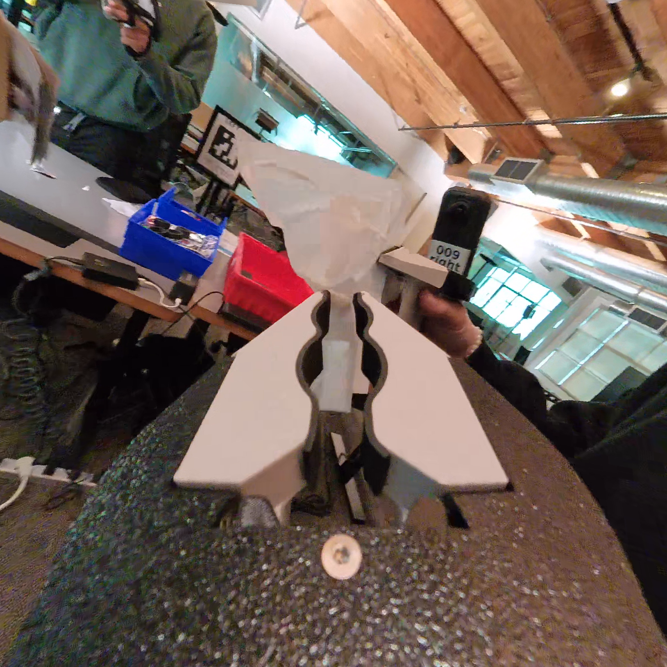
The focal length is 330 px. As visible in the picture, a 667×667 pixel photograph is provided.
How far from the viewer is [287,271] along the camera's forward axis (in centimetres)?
124.8

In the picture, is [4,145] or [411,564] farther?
[4,145]

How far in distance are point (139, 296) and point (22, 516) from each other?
72.8cm

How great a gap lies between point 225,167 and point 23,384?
1350 mm

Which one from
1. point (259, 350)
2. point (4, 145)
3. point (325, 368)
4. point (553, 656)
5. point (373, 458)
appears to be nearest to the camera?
point (553, 656)

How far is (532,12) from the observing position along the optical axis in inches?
109.04

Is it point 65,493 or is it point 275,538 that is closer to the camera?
point 275,538

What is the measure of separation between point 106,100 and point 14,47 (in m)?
0.648

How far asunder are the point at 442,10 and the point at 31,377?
5.077 meters

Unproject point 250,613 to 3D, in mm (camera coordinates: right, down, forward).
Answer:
(-11, 38, 45)

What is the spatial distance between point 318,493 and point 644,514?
154.9 centimetres

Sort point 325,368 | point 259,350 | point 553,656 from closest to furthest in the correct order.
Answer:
point 553,656
point 259,350
point 325,368

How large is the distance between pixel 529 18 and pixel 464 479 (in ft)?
13.925

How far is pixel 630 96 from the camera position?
115.35 inches

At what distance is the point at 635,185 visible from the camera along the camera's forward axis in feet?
9.606

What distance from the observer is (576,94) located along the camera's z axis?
3.170 meters

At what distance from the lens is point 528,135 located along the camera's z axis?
4.499 meters

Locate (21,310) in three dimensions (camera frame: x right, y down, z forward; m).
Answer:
(-0.691, -0.052, 0.757)

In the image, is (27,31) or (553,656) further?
(27,31)

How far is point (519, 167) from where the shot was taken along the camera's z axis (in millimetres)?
4098

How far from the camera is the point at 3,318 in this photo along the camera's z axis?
138.9 centimetres

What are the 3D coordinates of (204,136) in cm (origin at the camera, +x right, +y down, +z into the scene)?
(-63.7, -97.9, 165.1)

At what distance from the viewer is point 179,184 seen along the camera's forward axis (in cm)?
444.7
